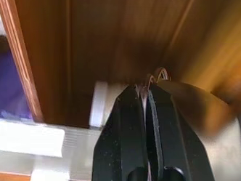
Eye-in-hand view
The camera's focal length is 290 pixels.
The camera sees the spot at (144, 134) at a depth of 8.0 cm.
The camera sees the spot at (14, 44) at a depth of 21.7 cm.
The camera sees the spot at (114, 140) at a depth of 7.9 cm.
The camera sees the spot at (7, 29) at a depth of 20.1 cm.
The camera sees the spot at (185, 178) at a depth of 7.0 cm.
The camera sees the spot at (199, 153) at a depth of 7.5 cm.
